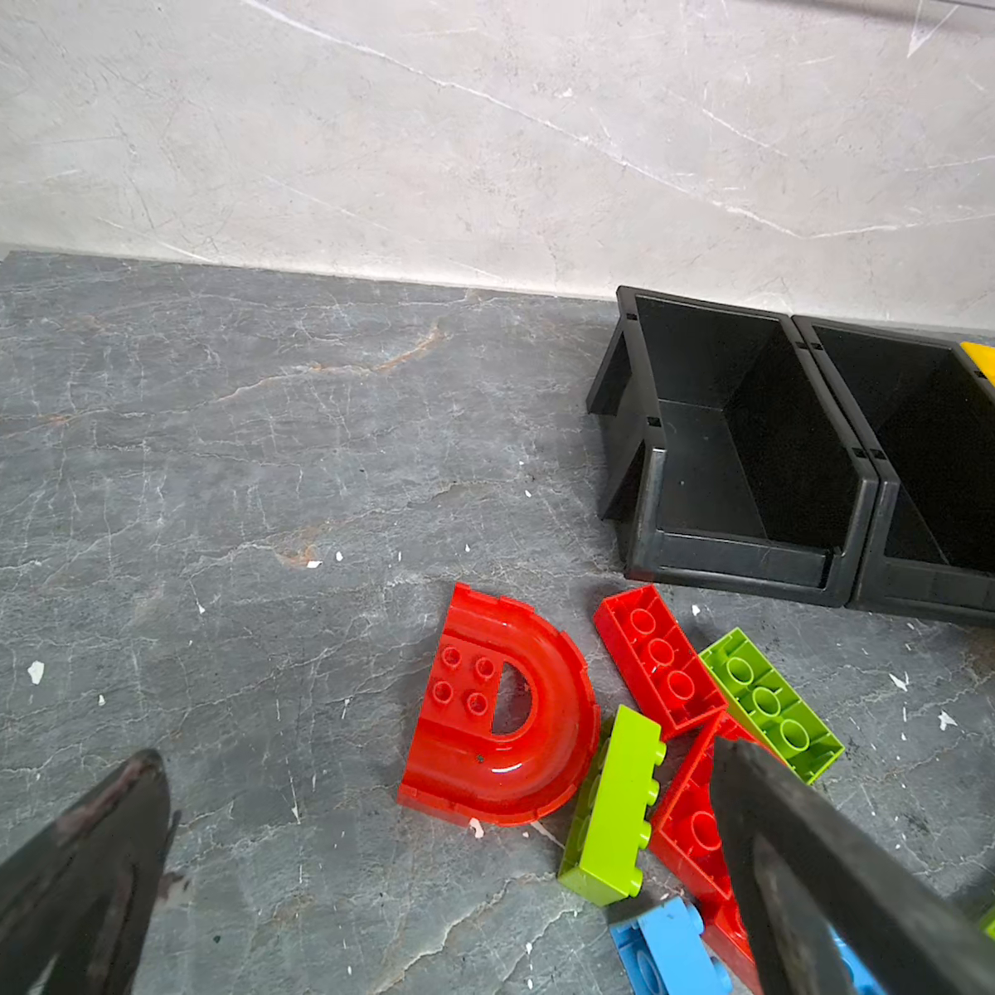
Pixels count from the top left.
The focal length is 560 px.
Query: With respect to the TCP, which is closer, the studded lime brick at 611,831 or the black bin at 739,492?
Result: The studded lime brick
